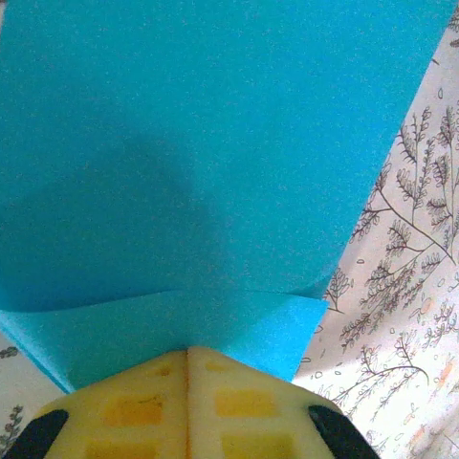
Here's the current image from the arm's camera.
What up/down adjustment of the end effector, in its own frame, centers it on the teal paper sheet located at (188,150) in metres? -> You need 0.054 m up.
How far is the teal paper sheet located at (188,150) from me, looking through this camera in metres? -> The camera is 0.073 m from the teal paper sheet located at (188,150).
